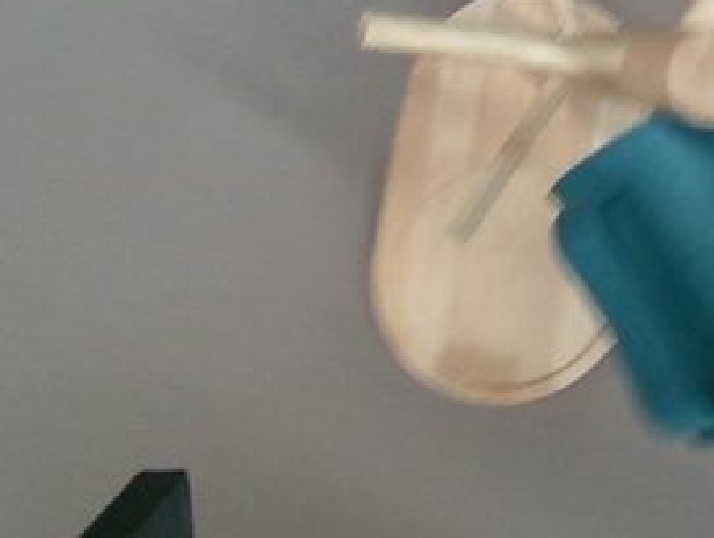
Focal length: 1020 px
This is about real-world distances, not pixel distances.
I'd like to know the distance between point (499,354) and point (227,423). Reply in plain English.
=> Best guess: 0.145 m.
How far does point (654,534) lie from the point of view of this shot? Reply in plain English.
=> Roughly 0.581 m from the viewpoint.
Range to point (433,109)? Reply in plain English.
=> The depth is 0.525 m.
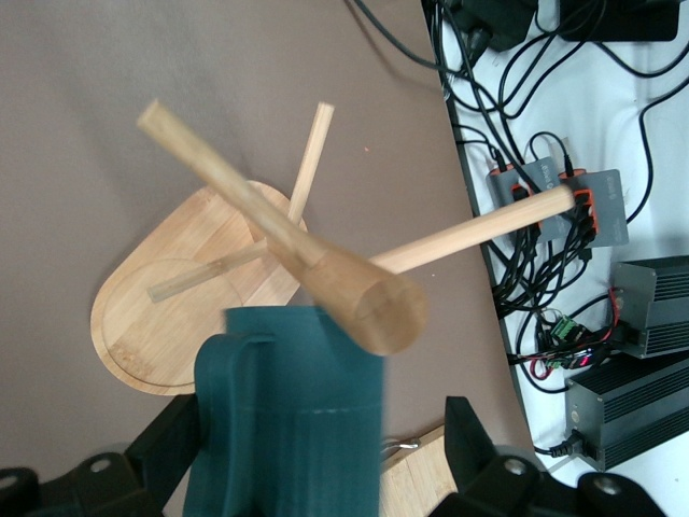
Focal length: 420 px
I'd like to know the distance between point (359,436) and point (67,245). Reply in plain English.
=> Best guess: 0.320 m.
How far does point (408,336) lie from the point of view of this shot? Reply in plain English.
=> Roughly 0.129 m from the viewpoint.
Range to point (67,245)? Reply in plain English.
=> The depth is 0.343 m.
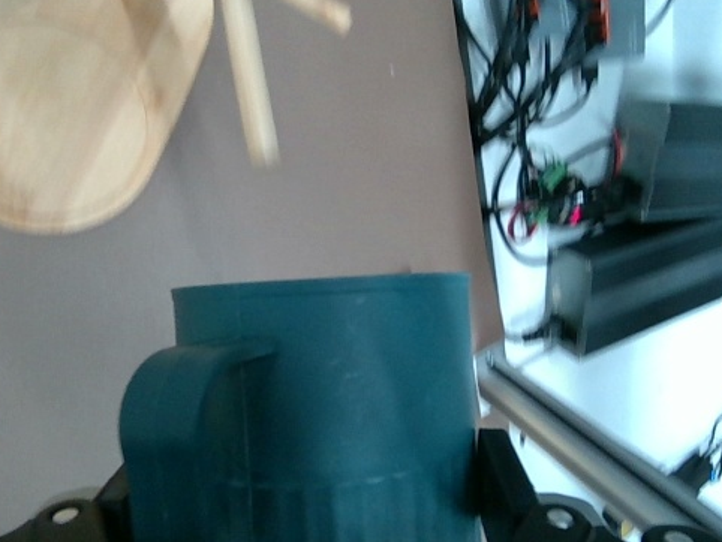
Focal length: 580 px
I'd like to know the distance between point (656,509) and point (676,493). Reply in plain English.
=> Best guess: 0.020 m.
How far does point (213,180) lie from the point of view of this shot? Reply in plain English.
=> Roughly 0.422 m from the viewpoint.
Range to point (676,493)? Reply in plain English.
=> The depth is 0.438 m.
